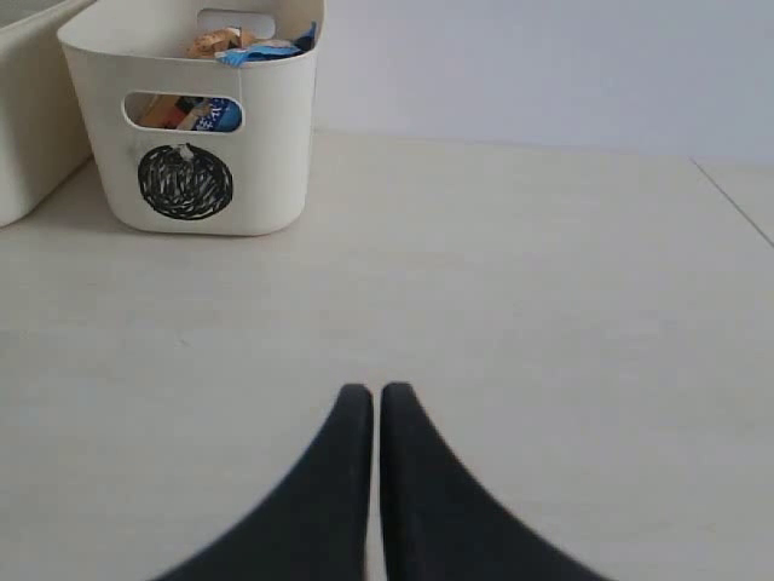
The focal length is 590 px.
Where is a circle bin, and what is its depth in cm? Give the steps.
Position in the image: (246, 176)
Edge pixels: (84, 117), (311, 117)
Size in pixels = 311 - 84 = 227 px
Actual size: about 15.6 cm
Depth = focal length * actual size / size in pixels = 590 * 15.6 / 227 = 40.5 cm
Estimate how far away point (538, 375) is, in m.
0.38
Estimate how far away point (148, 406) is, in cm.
33.6
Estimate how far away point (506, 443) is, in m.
0.33
